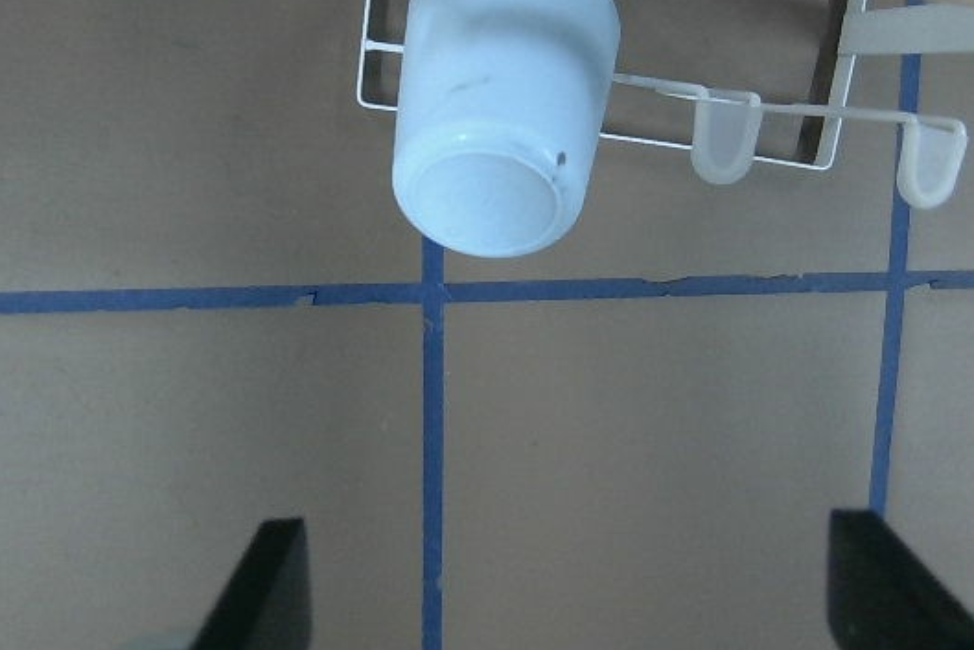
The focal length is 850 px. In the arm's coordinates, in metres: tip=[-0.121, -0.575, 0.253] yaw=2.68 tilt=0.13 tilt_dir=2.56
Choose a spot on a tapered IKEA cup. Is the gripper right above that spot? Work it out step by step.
Tapered IKEA cup: at (501, 98)
Going straight down, the gripper lands at: (459, 289)
Offset right in the image ≈ 0.001 m
Offset up in the image ≈ 0.085 m
Image right, in the arm's axes = (cos(yaw), sin(yaw)) = (cos(2.68), sin(2.68)) = (-0.895, 0.445)
Image up, in the arm's axes = (-sin(yaw), cos(yaw)) = (-0.445, -0.895)
Move = offset right · image right + offset up · image up = 0.001 · (-0.895, 0.445) + 0.085 · (-0.445, -0.895) = (-0.039, -0.076) m
Goal = tip + move = (-0.121, -0.575) + (-0.039, -0.076) = (-0.160, -0.651) m
Distance to move = √((-0.039)² + (-0.076)²) = 0.085 m
Lined up (within 0.02 m)? 0.085 ≥ 0.02, so no
